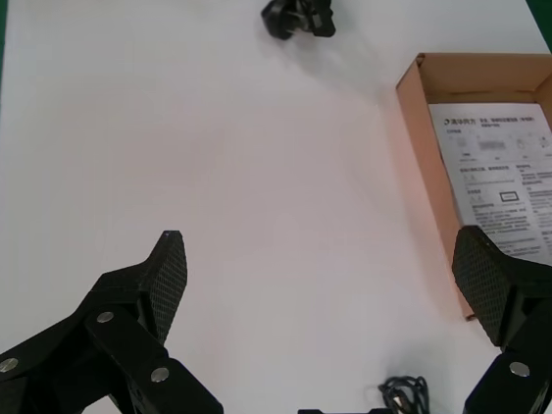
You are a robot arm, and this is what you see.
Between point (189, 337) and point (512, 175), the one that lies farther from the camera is point (512, 175).
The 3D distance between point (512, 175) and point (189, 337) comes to 37.5 centimeters.
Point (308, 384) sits 33.3 centimeters from the camera.
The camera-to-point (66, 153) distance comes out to 36.5 centimeters.
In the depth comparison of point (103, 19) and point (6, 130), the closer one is point (6, 130).
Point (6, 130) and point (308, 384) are 32.2 centimeters apart.
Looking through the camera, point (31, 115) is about 37.1 centimeters away.
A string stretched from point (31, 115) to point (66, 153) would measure 4.6 centimeters.
